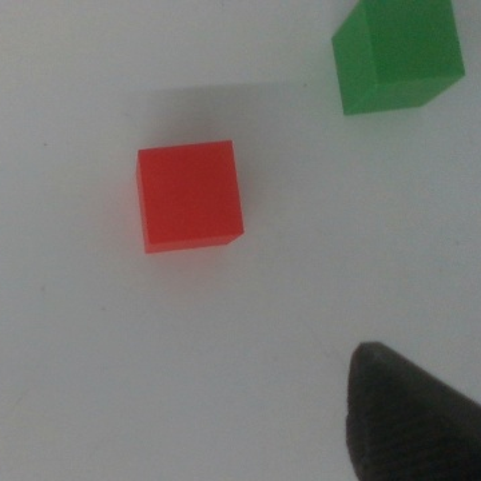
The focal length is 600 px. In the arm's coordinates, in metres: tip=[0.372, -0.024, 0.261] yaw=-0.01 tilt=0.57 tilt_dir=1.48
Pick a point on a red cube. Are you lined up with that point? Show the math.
Red cube: at (189, 197)
Where the gripper would land: (148, 368)
Offset right in the image: about 0.023 m
Offset up in the image: about 0.084 m
Image right, in the arm's axes = (cos(yaw), sin(yaw)) = (cos(-0.01), sin(-0.01)) = (1.000, -0.010)
Image up, in the arm's axes = (-sin(yaw), cos(yaw)) = (0.010, 1.000)
Move = offset right * image right + offset up * image up = 0.023 * (1.000, -0.010) + 0.084 * (0.010, 1.000) = (0.024, 0.084) m
Target = tip + move = (0.372, -0.024) + (0.024, 0.084) = (0.396, 0.060) m
Length of the move = sqrt(0.024^2 + 0.084^2) = 0.087 m
Lined up (within 0.02 m)? 0.087 >= 0.02, so no
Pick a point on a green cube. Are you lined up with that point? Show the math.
Green cube: at (398, 54)
Where the gripper would land: (148, 368)
Offset right in the image: about 0.138 m
Offset up in the image: about 0.158 m
Image right, in the arm's axes = (cos(yaw), sin(yaw)) = (cos(-0.01), sin(-0.01)) = (1.000, -0.010)
Image up, in the arm's axes = (-sin(yaw), cos(yaw)) = (0.010, 1.000)
Move = offset right * image right + offset up * image up = 0.138 * (1.000, -0.010) + 0.158 * (0.010, 1.000) = (0.140, 0.157) m
Target = tip + move = (0.372, -0.024) + (0.140, 0.157) = (0.512, 0.133) m
Length of the move = sqrt(0.140^2 + 0.157^2) = 0.210 m
Lined up (within 0.02 m)? 0.210 >= 0.02, so no
